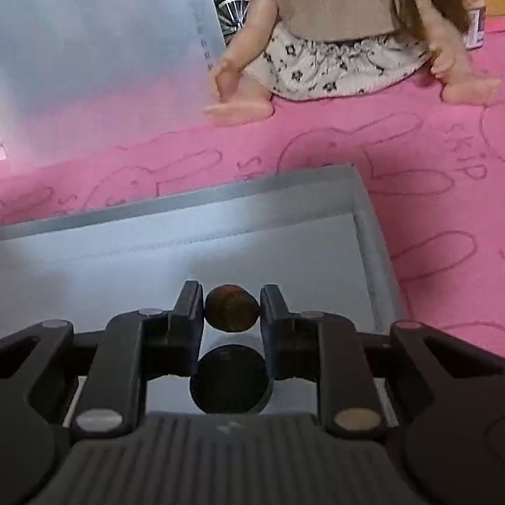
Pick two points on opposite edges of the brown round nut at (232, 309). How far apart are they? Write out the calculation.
Physical span ≈ 1.6 cm
Opposite edges: (232, 284), (232, 333)
Span in pixels = 333 − 284 = 49 px
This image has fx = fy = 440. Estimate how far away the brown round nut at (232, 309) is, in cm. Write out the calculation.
Distance = focal length × physical span / span in pixels = 440 × 1.6 / 49 = 14.4 cm
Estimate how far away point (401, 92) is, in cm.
31.3
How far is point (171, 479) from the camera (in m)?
0.04
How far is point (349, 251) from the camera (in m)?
0.21
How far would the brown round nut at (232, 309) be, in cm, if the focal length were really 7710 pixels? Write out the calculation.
Distance = focal length × physical span / span in pixels = 7710 × 1.6 / 49 = 251.8 cm
